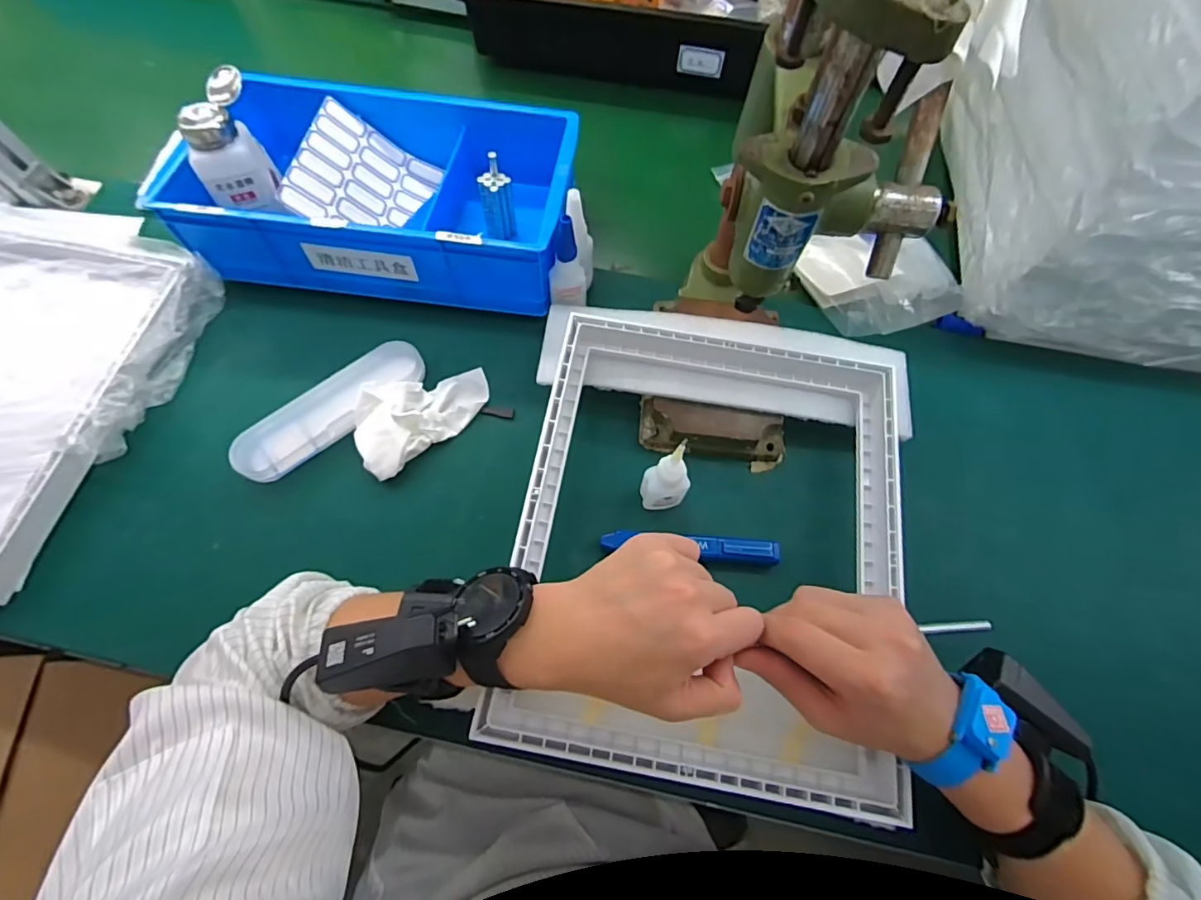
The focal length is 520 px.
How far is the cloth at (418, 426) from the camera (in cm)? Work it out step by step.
Opposite edges: (355, 419), (489, 397)
Real span ≈ 12.0 cm
Span in the image = √((489 − 355)² + (419 − 397)²) = 136 px
Distance = focal length × real span / span in the image = 520 × 12.0 / 136 = 45.9 cm
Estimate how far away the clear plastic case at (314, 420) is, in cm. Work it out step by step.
Opposite edges: (236, 471), (419, 353)
Real span ≈ 19.5 cm
Span in the image = √((419 − 236)² + (471 − 353)²) = 218 px
Distance = focal length × real span / span in the image = 520 × 19.5 / 218 = 46.5 cm
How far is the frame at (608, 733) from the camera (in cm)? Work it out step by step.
Opposite edges: (689, 316), (692, 786)
Real span ≈ 35.2 cm
Span in the image = √((692 − 689)² + (786 − 316)²) = 470 px
Distance = focal length × real span / span in the image = 520 × 35.2 / 470 = 38.9 cm
